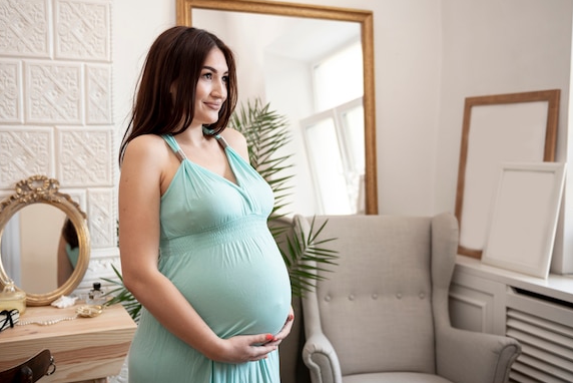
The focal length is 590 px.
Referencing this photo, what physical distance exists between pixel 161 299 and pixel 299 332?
156 centimetres

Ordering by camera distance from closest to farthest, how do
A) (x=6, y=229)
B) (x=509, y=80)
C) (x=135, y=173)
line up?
(x=135, y=173) → (x=6, y=229) → (x=509, y=80)

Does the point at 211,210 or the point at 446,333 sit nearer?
the point at 211,210

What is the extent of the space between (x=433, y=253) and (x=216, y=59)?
1642 mm

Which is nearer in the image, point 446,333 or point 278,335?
point 278,335

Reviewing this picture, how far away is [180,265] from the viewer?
1.37 metres

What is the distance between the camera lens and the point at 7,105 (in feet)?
7.62

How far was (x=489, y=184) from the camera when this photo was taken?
2.87m

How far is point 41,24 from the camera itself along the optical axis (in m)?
2.35

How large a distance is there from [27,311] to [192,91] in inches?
53.5

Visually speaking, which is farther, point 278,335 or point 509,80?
point 509,80

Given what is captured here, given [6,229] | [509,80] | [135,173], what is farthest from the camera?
[509,80]

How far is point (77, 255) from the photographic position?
2431 millimetres

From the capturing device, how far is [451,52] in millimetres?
3204

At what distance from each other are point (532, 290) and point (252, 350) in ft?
4.82

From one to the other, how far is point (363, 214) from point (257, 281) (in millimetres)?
1804

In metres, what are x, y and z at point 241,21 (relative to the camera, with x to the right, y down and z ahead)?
(-0.21, -0.82, 2.84)

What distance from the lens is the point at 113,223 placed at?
2502mm

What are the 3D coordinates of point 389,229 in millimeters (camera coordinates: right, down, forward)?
(478, 175, 2740)

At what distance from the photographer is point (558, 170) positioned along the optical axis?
7.95ft

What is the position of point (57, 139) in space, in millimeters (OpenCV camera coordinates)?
(-929, -209, 2394)

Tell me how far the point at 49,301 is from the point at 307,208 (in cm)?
129

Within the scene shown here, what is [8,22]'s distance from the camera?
2308mm
